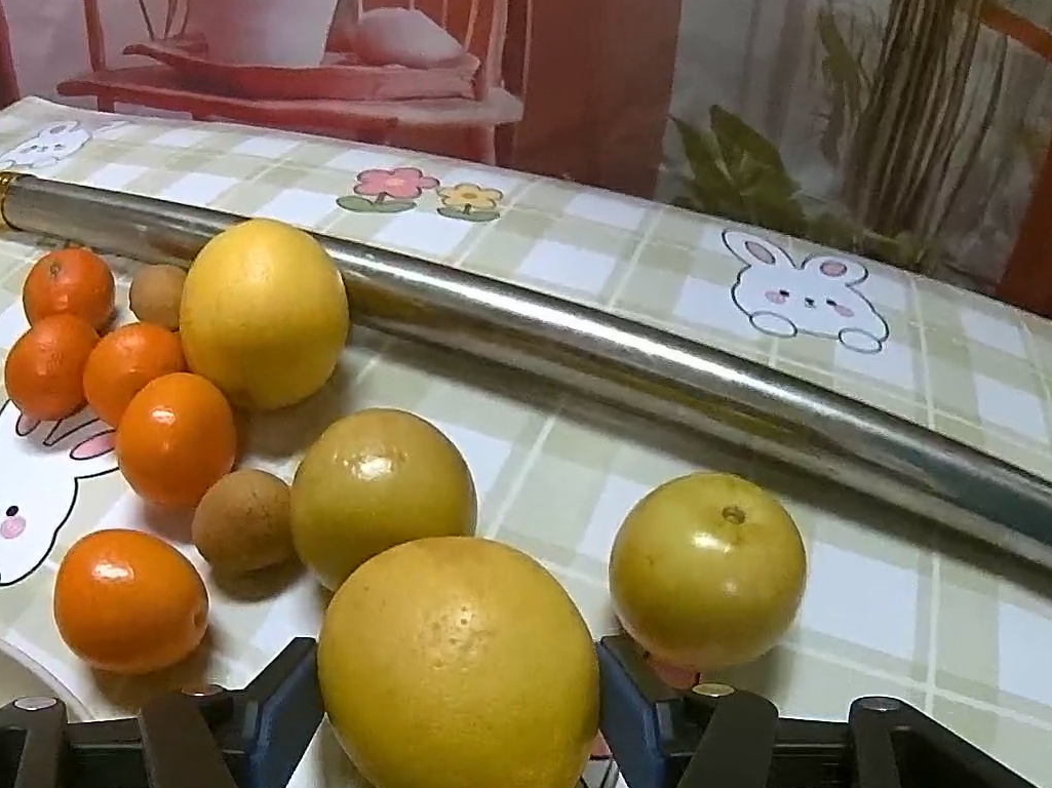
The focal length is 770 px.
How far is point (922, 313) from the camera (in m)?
0.319
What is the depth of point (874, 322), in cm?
30.9
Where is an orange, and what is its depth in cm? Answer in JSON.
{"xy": [131, 604], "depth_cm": 17.4}
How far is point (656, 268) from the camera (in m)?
0.330
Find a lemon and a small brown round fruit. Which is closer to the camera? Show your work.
Lemon: at (456, 660), depth ≈ 11.7 cm
Small brown round fruit: at (239, 526), depth ≈ 20.1 cm
Comparison: 11.7 < 20.1
Closer to the camera: lemon
